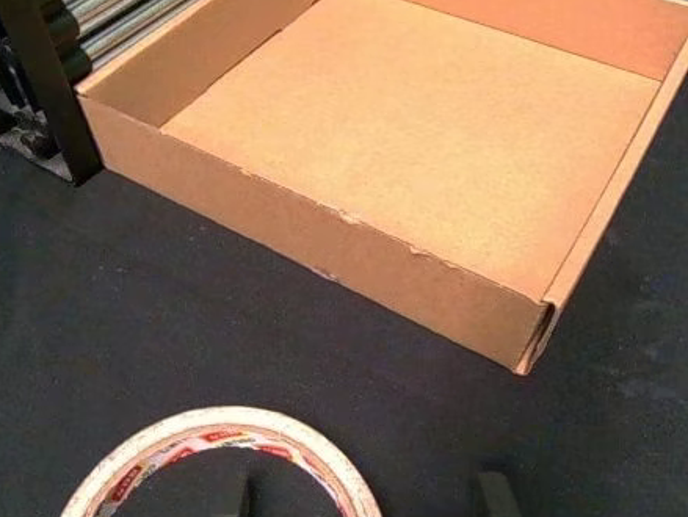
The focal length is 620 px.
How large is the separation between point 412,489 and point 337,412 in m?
0.034

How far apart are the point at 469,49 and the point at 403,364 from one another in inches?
7.66

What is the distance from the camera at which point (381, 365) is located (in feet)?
0.681

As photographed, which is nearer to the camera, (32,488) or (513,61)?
(32,488)

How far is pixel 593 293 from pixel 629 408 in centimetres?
4.7

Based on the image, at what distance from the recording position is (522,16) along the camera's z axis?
331 mm

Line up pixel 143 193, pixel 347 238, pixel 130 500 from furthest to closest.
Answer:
1. pixel 143 193
2. pixel 347 238
3. pixel 130 500

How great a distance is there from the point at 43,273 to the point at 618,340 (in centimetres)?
21.4

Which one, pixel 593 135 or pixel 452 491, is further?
pixel 593 135

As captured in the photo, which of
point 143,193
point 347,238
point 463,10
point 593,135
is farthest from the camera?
point 463,10

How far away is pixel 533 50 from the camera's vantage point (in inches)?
13.00

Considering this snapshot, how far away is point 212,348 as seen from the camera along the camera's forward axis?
213mm

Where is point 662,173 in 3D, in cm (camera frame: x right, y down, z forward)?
(13.7, -3.7, 26.9)

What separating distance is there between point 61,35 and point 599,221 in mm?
201

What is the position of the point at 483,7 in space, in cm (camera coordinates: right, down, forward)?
(7.5, -13.4, 34.0)

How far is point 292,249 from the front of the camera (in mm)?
232

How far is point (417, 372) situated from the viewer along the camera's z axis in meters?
0.206

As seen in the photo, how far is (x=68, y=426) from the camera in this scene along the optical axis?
193 millimetres

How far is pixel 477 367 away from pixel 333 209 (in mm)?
72

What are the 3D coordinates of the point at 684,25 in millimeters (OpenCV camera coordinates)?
(157, -107, 292)

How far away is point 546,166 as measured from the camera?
10.65 inches

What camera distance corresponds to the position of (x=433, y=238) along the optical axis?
244 mm
